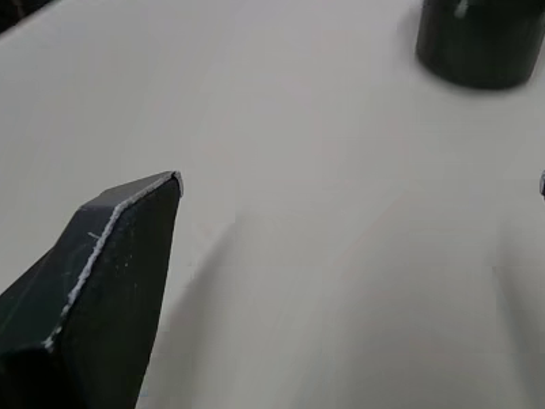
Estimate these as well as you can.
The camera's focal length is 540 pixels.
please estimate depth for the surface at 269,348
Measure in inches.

4.7 inches.

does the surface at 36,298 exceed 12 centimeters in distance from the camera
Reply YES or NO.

NO.

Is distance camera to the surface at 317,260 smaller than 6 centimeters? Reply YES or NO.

NO.

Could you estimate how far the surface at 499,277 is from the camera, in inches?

4.9 inches.

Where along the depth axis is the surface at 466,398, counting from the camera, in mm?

107 millimeters.

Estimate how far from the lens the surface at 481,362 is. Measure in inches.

4.4 inches.

